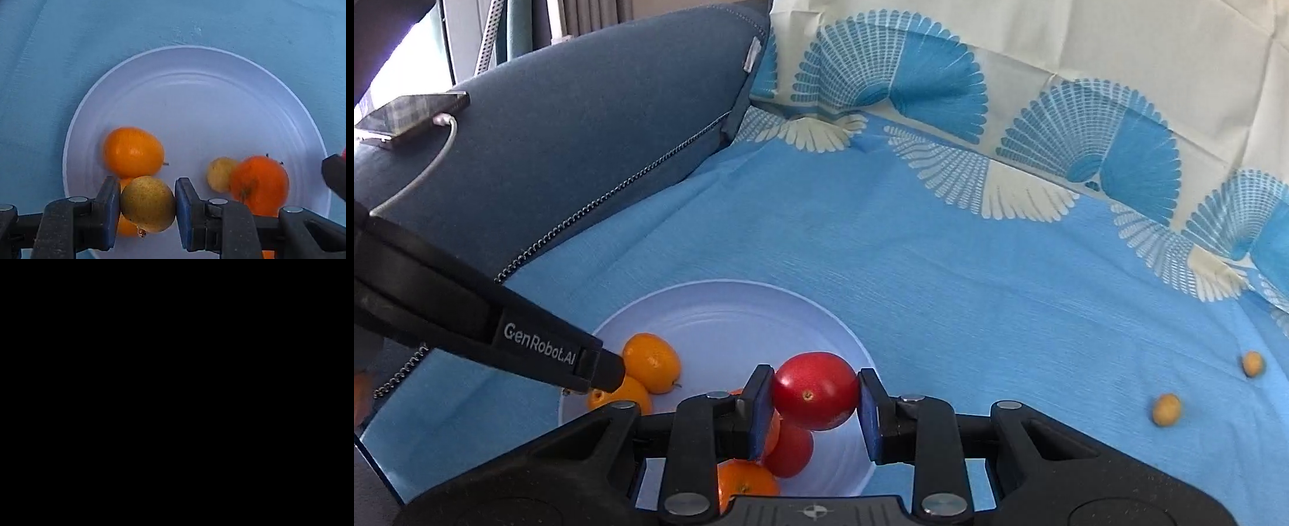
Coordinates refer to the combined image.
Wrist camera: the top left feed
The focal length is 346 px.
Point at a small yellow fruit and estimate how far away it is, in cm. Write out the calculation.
Pixel: (220, 173)
Edge pixels: (214, 191), (226, 157)
Size in the image = √((226 - 214)² + (191 - 157)²) = 36 px
Physical size ≈ 2.4 cm
Depth = focal length × physical size / size in the image = 346 × 2.4 / 36 = 23.1 cm
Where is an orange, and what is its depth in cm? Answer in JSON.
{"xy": [132, 152], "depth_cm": 21.2}
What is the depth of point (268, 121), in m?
0.261
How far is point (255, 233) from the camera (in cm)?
8.1
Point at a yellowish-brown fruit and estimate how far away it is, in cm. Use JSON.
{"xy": [147, 203], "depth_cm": 13.0}
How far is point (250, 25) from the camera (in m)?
0.321
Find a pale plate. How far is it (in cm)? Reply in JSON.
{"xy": [196, 80], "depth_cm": 26.7}
